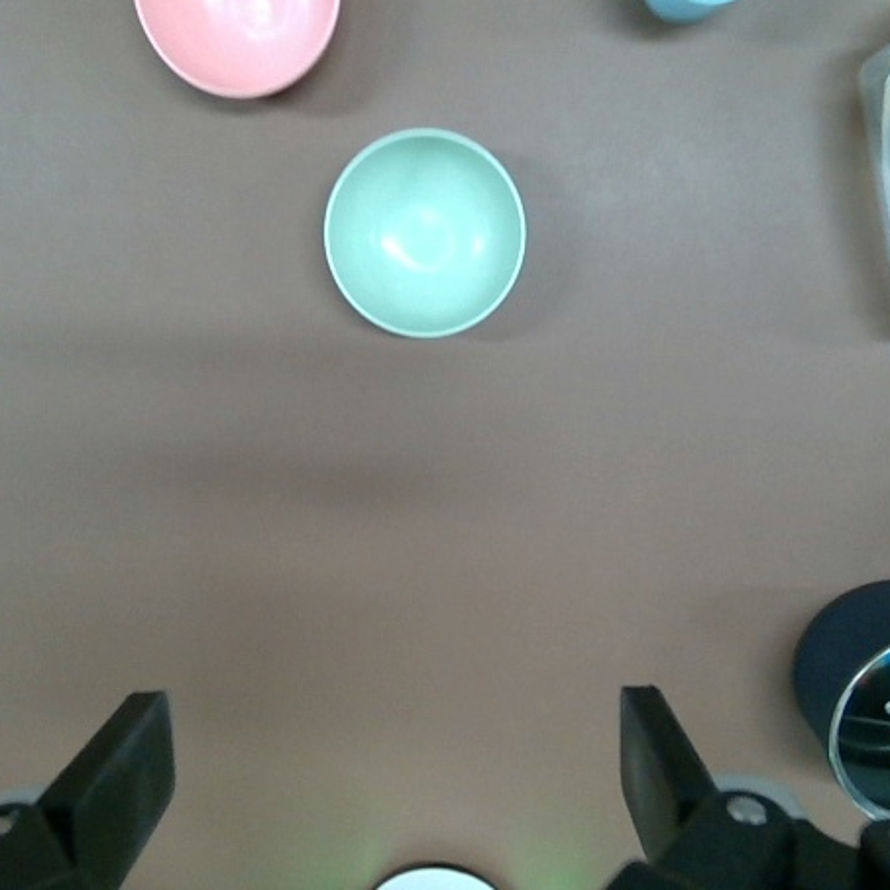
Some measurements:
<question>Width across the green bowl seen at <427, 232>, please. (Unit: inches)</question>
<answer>5.5 inches wide.</answer>
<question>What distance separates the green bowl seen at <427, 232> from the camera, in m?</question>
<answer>0.554 metres or so.</answer>
